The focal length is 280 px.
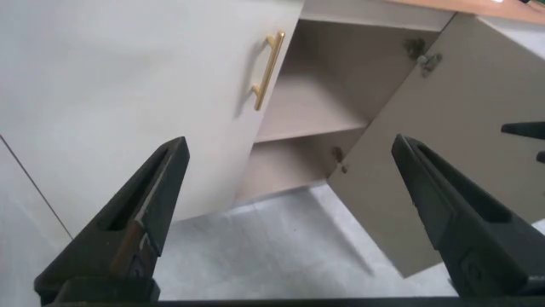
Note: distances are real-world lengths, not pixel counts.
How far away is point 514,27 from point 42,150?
2.819ft

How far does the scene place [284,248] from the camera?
94.7cm

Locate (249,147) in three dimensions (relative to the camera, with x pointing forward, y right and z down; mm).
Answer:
(620, -52, -20)

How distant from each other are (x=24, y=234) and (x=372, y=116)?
819mm

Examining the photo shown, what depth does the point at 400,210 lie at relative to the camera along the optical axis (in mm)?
785

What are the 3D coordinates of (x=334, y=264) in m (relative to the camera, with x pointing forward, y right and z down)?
(0.968, 0.217, 0.378)

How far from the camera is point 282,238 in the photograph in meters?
0.963

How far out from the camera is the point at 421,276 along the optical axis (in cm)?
104.8

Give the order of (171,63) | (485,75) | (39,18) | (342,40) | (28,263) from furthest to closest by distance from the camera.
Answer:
(342,40)
(485,75)
(28,263)
(171,63)
(39,18)

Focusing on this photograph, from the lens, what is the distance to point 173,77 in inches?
15.11

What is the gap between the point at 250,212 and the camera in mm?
978

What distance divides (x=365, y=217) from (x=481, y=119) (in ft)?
1.484

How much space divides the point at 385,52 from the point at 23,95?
29.09 inches

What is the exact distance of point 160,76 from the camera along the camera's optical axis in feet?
1.226

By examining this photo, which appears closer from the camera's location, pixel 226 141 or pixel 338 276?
pixel 226 141

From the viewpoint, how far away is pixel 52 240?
56.8 cm

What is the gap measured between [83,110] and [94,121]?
24mm

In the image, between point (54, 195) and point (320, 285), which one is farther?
point (320, 285)

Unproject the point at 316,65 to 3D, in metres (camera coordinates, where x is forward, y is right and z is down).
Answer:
(0.921, 0.147, -0.304)

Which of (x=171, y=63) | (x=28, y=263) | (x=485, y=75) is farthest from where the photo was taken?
(x=485, y=75)

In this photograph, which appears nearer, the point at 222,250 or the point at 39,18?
the point at 39,18

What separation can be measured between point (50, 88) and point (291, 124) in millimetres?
506

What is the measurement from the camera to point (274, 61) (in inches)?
16.43
